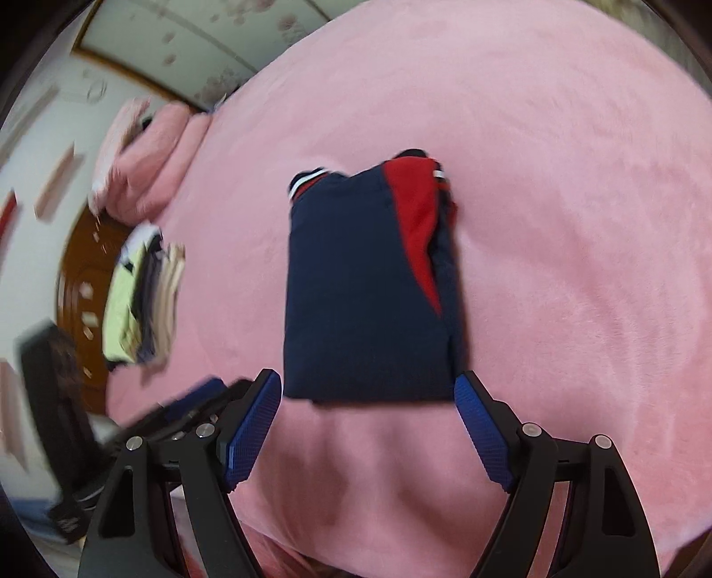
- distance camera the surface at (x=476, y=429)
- Around 90 mm.
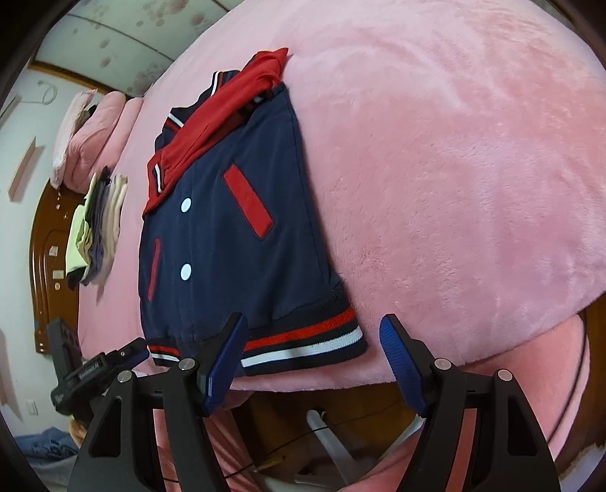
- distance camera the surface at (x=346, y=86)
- Around 200 mm.
